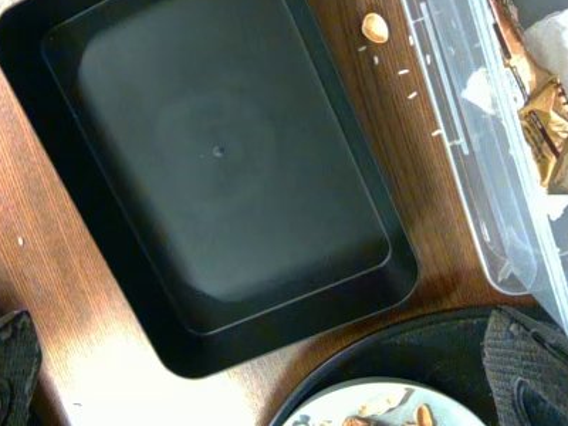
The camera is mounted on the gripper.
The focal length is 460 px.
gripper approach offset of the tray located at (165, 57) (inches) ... 9.7
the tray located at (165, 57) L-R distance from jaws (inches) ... left: 2.7
